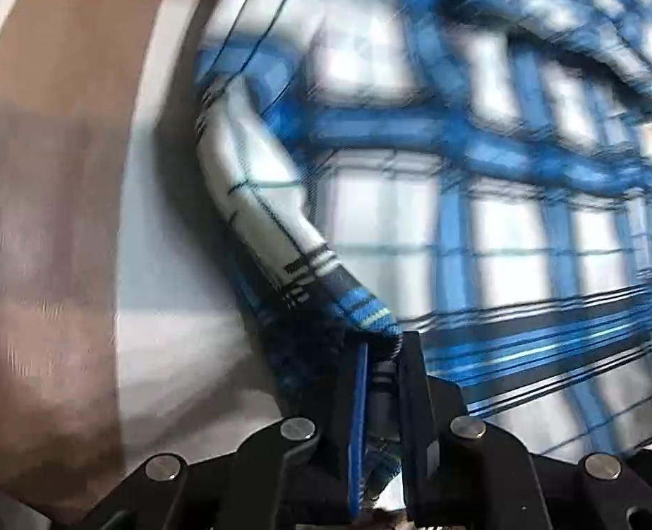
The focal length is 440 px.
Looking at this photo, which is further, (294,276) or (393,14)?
(393,14)

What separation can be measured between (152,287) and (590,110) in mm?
283

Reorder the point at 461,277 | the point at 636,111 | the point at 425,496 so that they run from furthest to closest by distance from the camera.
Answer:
the point at 636,111
the point at 461,277
the point at 425,496

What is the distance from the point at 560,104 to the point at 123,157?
0.243 metres

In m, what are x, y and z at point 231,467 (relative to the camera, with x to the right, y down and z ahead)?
(-0.019, 0.038, 0.075)

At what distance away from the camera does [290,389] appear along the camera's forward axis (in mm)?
139

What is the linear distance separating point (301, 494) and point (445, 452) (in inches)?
1.09

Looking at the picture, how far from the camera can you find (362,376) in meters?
0.098

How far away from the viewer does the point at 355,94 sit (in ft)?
0.546

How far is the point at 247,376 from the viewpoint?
0.137 metres

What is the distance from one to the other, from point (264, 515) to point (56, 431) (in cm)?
8.6

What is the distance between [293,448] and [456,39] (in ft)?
0.681

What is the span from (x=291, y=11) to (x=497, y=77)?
0.124 meters

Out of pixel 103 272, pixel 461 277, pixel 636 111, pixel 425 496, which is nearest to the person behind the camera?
pixel 425 496

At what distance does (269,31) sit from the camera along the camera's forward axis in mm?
140

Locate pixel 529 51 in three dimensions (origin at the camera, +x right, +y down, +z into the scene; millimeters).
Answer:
(123, -131, 225)

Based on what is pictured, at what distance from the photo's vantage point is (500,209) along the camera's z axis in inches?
7.66

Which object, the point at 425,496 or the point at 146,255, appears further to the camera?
the point at 146,255

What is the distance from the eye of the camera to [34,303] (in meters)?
0.109

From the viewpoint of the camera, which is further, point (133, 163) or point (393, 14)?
point (393, 14)

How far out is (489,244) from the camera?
0.189 m

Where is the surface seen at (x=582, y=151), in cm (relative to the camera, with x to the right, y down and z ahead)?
(16.0, -7.1, 23.4)

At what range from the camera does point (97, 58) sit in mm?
126
